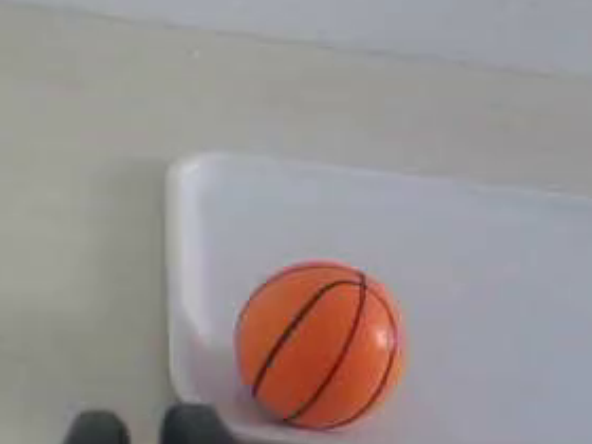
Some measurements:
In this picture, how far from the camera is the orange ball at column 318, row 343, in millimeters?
Close to 343mm.

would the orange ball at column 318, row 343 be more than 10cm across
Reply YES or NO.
NO

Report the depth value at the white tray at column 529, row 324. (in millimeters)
450mm, roughly.

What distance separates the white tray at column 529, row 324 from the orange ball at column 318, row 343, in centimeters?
~15.2cm

